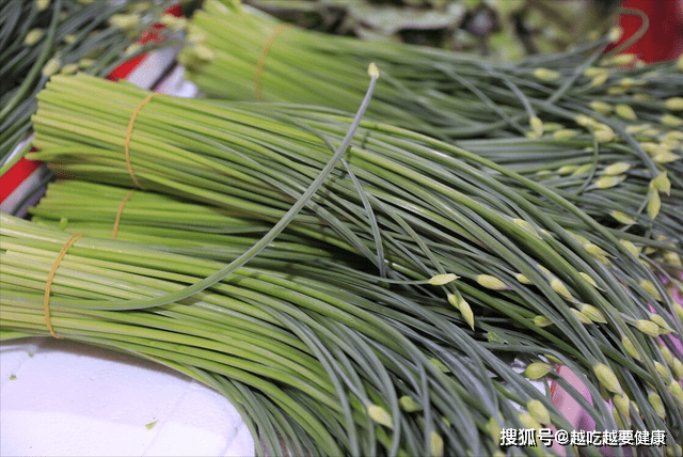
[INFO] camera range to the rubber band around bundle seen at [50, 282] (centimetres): 42.5
